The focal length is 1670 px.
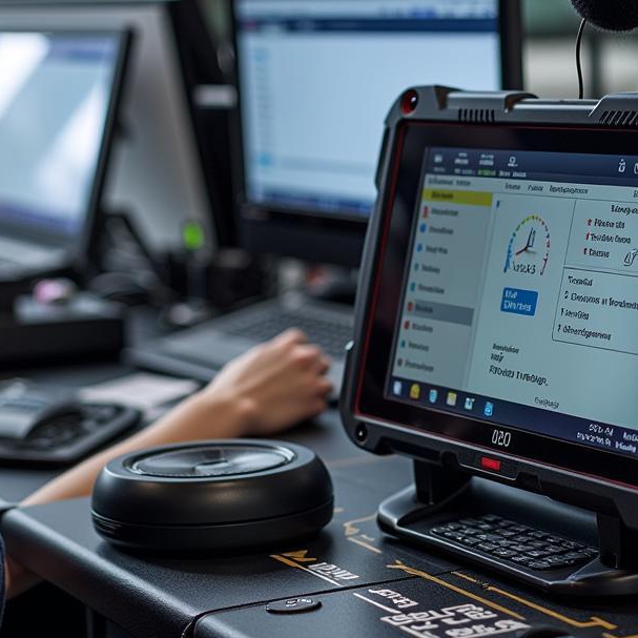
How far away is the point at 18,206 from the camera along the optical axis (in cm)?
231

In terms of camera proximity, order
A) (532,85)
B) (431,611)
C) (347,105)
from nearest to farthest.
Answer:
(431,611) < (347,105) < (532,85)

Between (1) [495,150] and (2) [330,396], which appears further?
(2) [330,396]

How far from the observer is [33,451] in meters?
1.50

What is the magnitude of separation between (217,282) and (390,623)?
135 centimetres

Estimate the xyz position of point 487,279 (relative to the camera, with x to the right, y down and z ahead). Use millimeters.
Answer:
(115, -27, 1135)

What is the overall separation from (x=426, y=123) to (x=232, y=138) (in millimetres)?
916

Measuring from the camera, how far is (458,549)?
43.1 inches

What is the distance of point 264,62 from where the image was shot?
6.52 feet

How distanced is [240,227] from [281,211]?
16 cm

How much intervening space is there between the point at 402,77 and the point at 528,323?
0.71m

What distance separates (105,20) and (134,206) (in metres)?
0.30

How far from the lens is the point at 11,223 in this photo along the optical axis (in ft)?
7.62

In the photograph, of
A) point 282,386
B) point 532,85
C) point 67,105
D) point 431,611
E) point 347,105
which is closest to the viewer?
point 431,611

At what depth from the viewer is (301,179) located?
196 cm

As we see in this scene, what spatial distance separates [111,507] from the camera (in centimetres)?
115

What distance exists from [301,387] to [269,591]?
492 millimetres

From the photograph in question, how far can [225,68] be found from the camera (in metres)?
2.47

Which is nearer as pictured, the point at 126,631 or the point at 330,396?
the point at 126,631

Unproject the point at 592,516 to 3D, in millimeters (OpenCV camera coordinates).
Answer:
(187, 135, 1137)

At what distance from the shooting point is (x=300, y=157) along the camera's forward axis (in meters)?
1.95

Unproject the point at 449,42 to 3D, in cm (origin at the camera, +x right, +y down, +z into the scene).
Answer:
(13, -28, 167)

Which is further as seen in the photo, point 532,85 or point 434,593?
point 532,85
